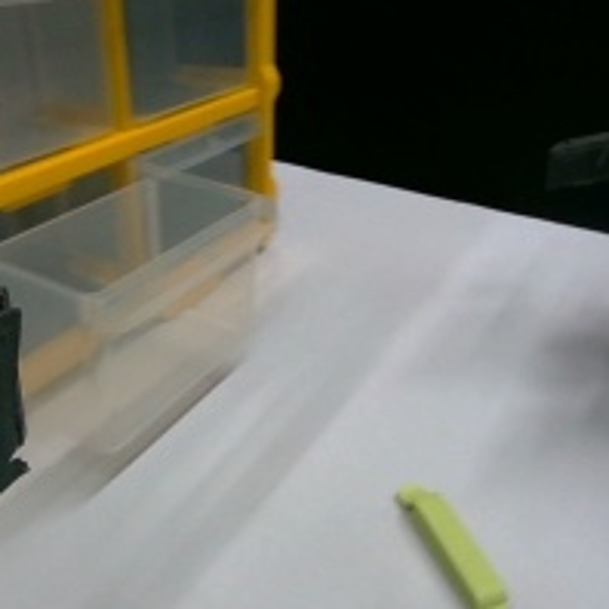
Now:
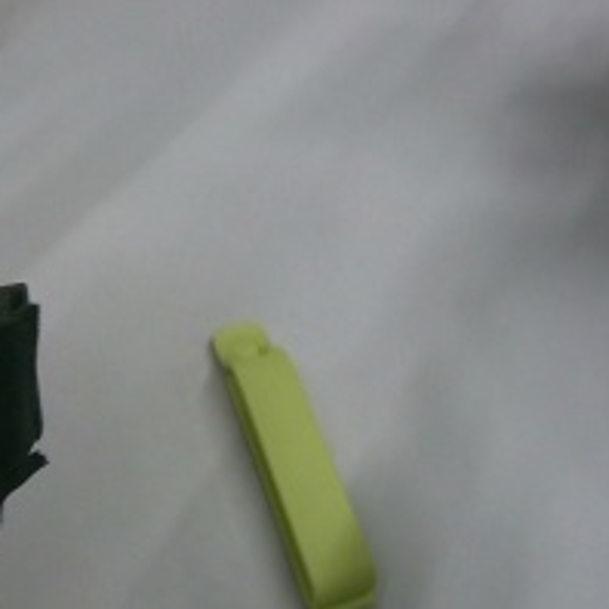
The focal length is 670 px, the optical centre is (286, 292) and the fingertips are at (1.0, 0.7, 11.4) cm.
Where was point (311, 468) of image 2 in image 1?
[465, 545]
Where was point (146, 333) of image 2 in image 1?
[360, 495]
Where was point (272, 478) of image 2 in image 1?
[445, 551]
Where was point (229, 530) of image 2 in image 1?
[425, 583]
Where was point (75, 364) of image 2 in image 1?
[326, 514]
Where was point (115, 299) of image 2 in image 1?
[340, 480]
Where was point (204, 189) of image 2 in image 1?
[375, 417]
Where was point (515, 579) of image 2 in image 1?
[590, 600]
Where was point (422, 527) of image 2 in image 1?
[531, 577]
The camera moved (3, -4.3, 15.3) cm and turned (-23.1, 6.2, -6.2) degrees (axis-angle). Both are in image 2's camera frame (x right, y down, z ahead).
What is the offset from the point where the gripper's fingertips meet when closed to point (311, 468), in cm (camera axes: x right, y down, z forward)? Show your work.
Same point in image 1: (465, 545)
Lens distortion: small
Without the rotation = (465, 545) rotated by (23.1, -6.2, 6.2) degrees = (367, 274)
Parallax in y = 274 - 468 = -194 px
Pixels from centre = 274 - 292 = -18 px
Depth = (focal length * move down - pixels from centre * move ahead) / parallax = (670 * (-4.3) - (-18) * 15.3) / (-194) = (-2881 - (-275.4)) / (-194) = -2605.6 / (-194) = 13.4 cm
Right of the camera = (x - centre x) * depth / focal length = (311 - 286) * 13.4 / 670 = 0.5 cm
Down from the camera = (y - centre y) * depth / focal length = (468 - 292) * 13.4 / 670 = 3.5 cm
Offset = (right, down, depth) - fingertips = (0.5, 3.5, 13.4) - (1.0, 0.7, 11.4) = (-0.5, 2.8, 2.0) cm
Would the fingertips close on that exact spot? no
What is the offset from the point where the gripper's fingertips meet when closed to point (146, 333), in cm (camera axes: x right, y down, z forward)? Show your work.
Same point in image 1: (360, 495)
Lens distortion: small
Without the rotation = (360, 495) rotated by (23.1, -6.2, 6.2) degrees = (278, 221)
Parallax in x = 278 - 146 = 132 px
Pixels from centre = 278 - 286 = -8 px
Depth = (focal length * move right - pixels from centre * move ahead) / parallax = (670 * 3 - (-8) * 15.3) / 132 = (2010 - (-122.4)) / 132 = 2132.4 / 132 = 16.2 cm
Right of the camera = (x - centre x) * depth / focal length = (146 - 286) * 16.2 / 670 = -3.4 cm
Down from the camera = (y - centre y) * depth / focal length = (333 - 292) * 16.2 / 670 = 1.0 cm
Offset = (right, down, depth) - fingertips = (-3.4, 1.0, 16.2) - (1.0, 0.7, 11.4) = (-4.4, 0.3, 4.8) cm
Would the fingertips close on that exact spot? no
